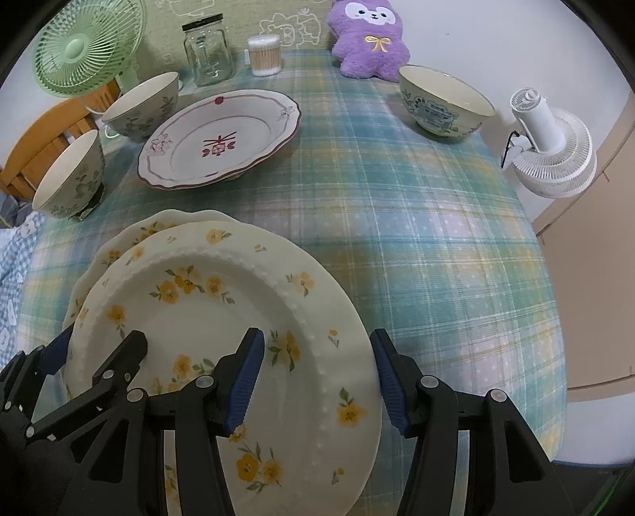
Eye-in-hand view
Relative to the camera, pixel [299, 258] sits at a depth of 12.0 centimeters.
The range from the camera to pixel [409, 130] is 24.6 centimeters.
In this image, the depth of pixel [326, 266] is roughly 17.3 centimeters.
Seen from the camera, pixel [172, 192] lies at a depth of 20.4 centimeters.
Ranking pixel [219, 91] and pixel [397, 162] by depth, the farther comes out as pixel [219, 91].
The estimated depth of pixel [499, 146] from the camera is 54.8 centimeters.
